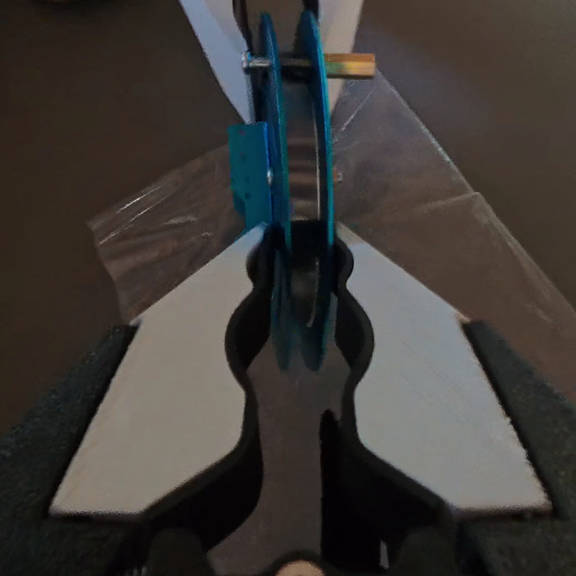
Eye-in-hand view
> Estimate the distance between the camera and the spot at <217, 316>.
Approx. 9.7 centimetres.
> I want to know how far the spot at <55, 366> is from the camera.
Approx. 23.5 centimetres.
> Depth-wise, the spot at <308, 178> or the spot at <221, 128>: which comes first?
The spot at <308, 178>.
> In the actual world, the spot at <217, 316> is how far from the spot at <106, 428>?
Approx. 3.0 centimetres.
